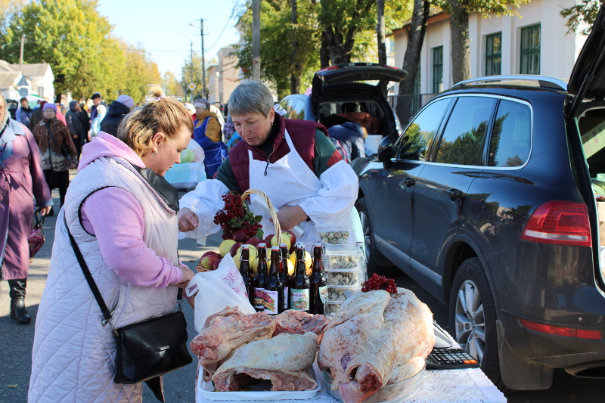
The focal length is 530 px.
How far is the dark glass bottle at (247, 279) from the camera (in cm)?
246.3
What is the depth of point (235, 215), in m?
2.863
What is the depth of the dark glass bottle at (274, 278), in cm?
238.7
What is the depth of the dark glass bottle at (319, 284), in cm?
244.5
